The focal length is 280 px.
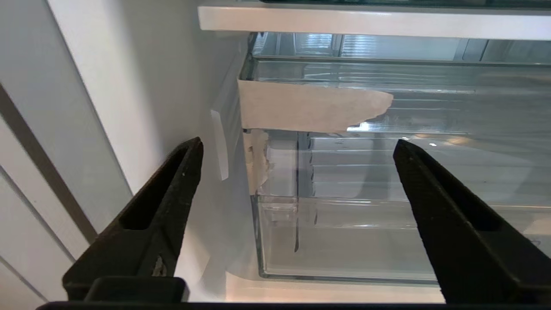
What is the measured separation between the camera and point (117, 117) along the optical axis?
10.5 cm

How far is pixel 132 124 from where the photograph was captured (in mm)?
106
